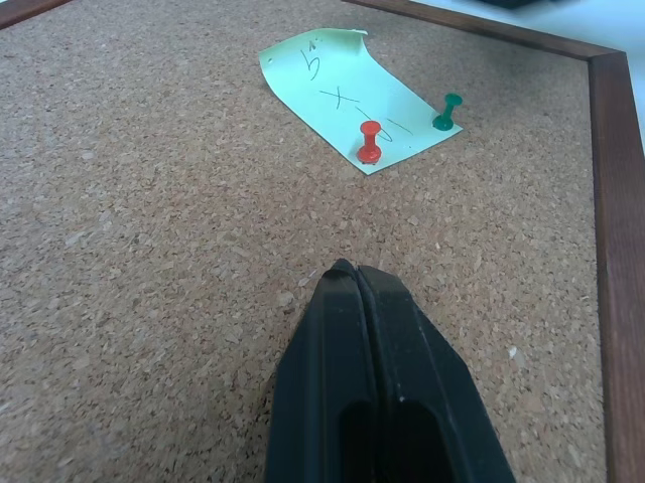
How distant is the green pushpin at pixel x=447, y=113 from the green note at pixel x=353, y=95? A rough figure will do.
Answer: ~40 mm.
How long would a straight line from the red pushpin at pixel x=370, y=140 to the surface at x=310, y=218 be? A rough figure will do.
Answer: ~36 mm.
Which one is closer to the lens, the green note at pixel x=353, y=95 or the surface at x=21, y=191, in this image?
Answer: The surface at x=21, y=191.
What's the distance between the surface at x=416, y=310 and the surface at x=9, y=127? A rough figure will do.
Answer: ~152 mm.
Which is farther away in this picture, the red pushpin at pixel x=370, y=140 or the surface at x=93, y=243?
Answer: The red pushpin at pixel x=370, y=140.
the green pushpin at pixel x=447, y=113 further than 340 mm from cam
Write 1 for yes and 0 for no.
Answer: 0
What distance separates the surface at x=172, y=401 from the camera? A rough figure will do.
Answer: ~85 mm.
